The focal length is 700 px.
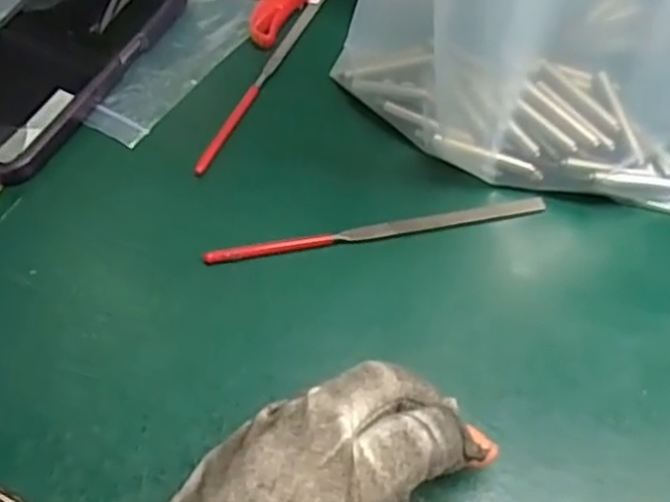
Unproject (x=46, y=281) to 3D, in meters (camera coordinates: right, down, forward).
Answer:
(-0.133, 0.014, 0.318)

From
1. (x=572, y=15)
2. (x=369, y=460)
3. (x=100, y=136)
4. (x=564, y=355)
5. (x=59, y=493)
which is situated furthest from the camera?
(x=100, y=136)

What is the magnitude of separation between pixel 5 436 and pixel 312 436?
135 millimetres

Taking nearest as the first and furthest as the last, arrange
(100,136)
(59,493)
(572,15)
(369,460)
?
(369,460) → (59,493) → (572,15) → (100,136)

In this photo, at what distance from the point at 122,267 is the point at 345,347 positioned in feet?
0.366

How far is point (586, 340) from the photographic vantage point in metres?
0.290

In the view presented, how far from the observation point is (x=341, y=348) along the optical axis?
0.952 feet

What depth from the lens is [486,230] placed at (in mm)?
327

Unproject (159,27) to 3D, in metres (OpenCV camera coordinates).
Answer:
(-0.104, -0.132, 0.411)

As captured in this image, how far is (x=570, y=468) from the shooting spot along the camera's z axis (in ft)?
0.848

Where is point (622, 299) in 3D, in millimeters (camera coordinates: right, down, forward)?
(122, 20, 301)

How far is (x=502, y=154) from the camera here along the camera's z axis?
1.070 feet

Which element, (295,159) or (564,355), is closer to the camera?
(564,355)

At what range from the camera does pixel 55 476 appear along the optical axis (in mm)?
260

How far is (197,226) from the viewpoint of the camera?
33.3 cm

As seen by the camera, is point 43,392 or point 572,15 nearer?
point 43,392

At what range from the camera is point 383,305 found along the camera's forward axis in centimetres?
30.2

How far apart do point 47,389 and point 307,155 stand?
0.546ft

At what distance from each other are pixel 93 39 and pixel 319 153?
25.1cm

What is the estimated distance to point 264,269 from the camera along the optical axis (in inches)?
12.40

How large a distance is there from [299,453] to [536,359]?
0.122 meters

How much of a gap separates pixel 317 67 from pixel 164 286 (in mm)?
156

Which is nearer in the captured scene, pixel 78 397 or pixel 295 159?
pixel 78 397
